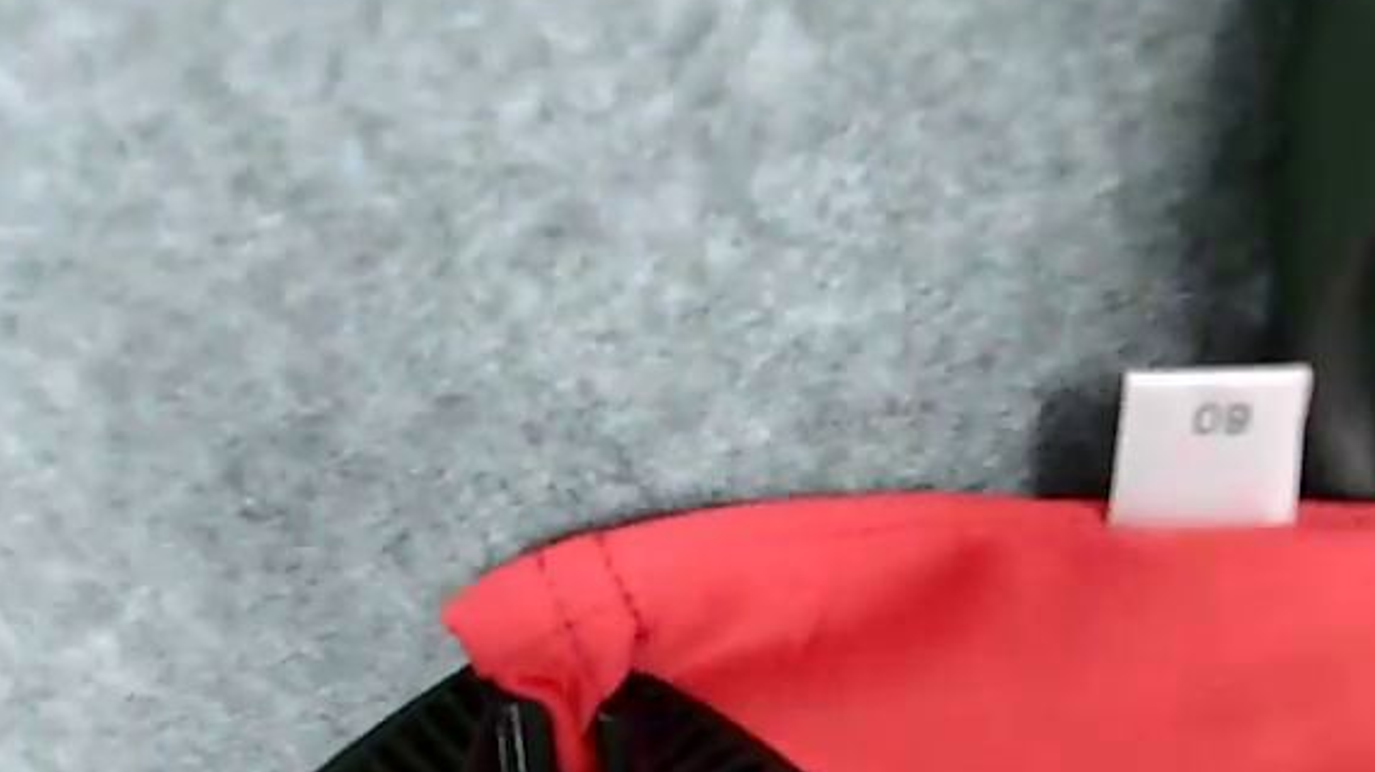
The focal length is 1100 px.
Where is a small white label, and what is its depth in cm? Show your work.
Pixel: (1214, 444)
Edge pixels: (1117, 445), (1301, 445)
Apparent size = 1301 - 1117 = 184 px
Physical size: about 1.6 cm
Depth = focal length * physical size / apparent size = 1100 * 1.6 / 184 = 9.6 cm
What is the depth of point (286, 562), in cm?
10.9
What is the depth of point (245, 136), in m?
0.088
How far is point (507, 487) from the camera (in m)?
0.105
